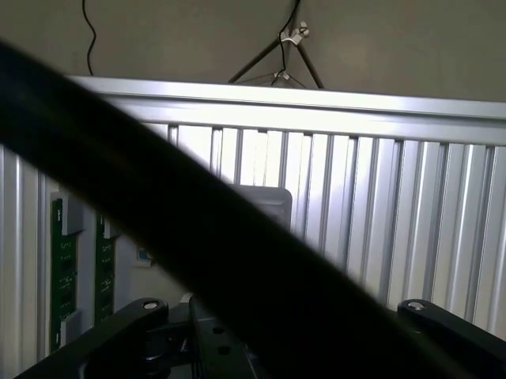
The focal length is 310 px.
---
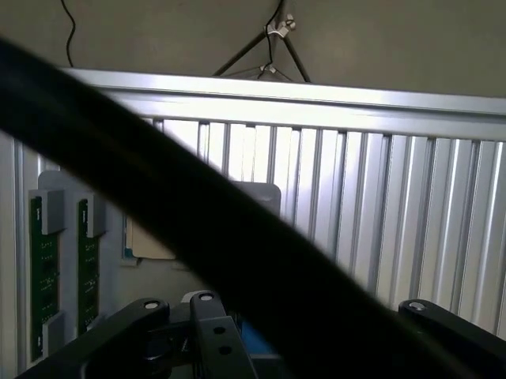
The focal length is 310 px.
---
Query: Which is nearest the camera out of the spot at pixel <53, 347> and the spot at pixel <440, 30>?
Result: the spot at pixel <53, 347>
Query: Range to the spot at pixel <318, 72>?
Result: 109cm
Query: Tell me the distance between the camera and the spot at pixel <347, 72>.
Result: 109cm
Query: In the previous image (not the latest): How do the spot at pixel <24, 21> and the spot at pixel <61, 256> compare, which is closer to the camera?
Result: the spot at pixel <61, 256>
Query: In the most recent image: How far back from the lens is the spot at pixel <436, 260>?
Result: 29cm
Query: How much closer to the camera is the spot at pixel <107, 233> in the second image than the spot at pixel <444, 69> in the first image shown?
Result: 82cm
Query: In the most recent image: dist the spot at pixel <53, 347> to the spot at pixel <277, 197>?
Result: 22cm
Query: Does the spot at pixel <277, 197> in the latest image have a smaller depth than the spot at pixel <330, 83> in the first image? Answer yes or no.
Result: yes
